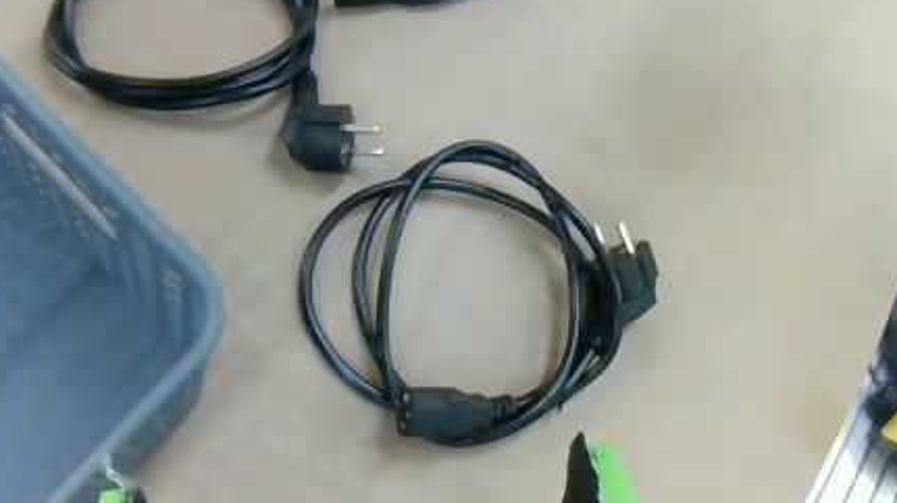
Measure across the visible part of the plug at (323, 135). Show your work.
Physical size ~ 4.0 cm
Endpoints: (300, 162), (348, 107)
Size in the image = sqrt((348 - 300)**2 + (162 - 107)**2) = 73 px
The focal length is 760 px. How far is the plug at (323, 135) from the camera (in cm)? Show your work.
Depth = focal length * physical size / size in the image = 760 * 4.0 / 73 = 41.6 cm
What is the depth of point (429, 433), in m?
0.35
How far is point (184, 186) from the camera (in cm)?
39.4
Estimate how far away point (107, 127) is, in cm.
39.6
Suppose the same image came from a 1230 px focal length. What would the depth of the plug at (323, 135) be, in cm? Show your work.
Depth = focal length * physical size / size in the image = 1230 * 4.0 / 73 = 67.4 cm
